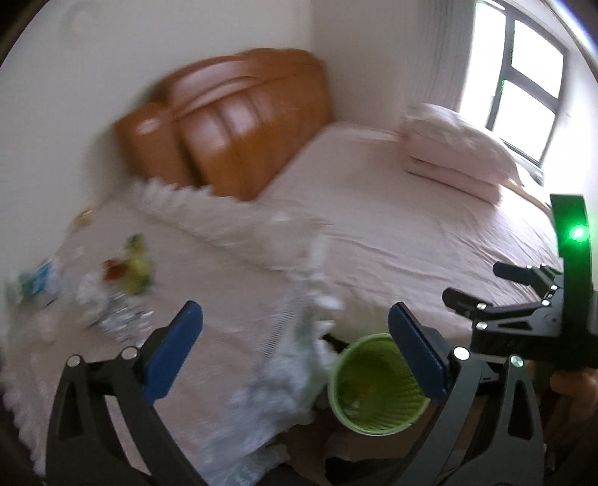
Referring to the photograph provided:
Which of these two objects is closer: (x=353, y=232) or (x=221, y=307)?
(x=221, y=307)

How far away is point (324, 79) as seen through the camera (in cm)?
129.5

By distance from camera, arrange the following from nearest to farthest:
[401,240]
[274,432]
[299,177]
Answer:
[274,432]
[401,240]
[299,177]

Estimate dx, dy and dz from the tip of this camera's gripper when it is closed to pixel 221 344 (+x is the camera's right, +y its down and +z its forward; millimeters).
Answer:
(-88, 86, 119)

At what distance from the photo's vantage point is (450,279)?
2.162 feet

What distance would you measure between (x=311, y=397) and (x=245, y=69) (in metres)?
1.133

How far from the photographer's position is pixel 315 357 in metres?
0.455

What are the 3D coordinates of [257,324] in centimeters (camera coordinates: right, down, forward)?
(-4.5, 9.8, 26.7)

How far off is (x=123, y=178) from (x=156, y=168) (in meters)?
0.132

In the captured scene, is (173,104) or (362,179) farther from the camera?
(362,179)

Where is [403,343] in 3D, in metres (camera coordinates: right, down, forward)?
(0.052, 0.048, 0.095)

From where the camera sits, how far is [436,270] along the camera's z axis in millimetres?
686

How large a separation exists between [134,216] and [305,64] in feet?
4.161

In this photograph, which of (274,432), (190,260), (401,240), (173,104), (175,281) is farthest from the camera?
(401,240)

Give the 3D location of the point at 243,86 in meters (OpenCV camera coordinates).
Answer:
(-0.195, -0.598, 0.712)

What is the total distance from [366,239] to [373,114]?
1.229 meters

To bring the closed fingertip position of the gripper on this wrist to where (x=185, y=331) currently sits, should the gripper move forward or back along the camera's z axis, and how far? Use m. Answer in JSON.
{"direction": "back", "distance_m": 0.034}

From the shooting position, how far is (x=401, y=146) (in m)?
1.225

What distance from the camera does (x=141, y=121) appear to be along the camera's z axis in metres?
0.424

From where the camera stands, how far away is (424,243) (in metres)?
0.767

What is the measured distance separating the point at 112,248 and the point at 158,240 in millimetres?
126

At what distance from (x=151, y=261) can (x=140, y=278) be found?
0.047m

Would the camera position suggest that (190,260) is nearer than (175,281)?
No

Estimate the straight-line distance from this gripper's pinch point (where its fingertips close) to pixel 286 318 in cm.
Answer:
17.8

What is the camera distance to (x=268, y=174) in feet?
3.192

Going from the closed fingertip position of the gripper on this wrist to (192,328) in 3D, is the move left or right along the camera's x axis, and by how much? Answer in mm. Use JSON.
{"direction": "left", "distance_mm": 52}

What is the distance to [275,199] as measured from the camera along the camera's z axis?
3.025ft
